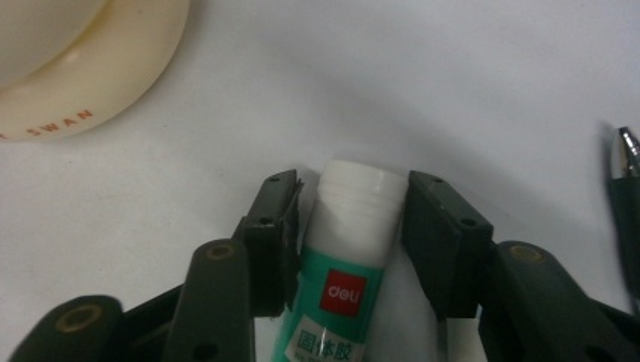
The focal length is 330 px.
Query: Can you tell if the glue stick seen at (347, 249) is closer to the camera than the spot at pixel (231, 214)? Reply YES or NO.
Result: YES
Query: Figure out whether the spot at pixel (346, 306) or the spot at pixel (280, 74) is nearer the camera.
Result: The spot at pixel (346, 306) is closest.
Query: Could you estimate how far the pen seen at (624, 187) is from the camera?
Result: Roughly 4.1 inches.
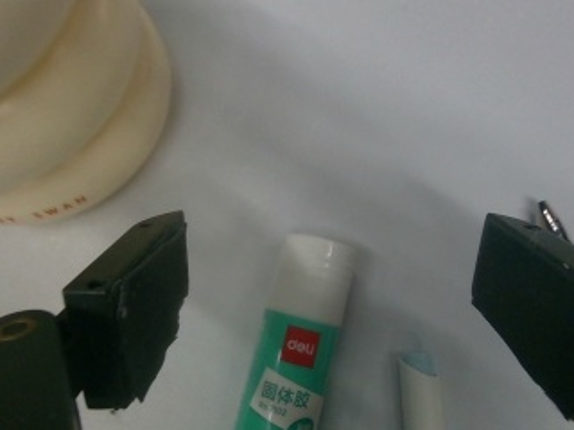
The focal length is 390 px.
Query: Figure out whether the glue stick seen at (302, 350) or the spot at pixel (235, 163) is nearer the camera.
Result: The glue stick seen at (302, 350) is closest.
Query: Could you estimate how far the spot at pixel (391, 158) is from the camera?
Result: Roughly 6.1 inches.
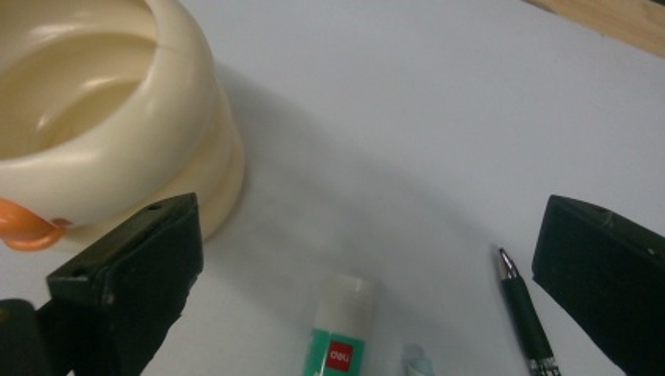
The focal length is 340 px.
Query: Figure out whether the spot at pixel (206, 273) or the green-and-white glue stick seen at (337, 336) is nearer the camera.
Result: The green-and-white glue stick seen at (337, 336) is closest.
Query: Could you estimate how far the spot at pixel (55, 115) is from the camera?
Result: Roughly 6.4 inches.
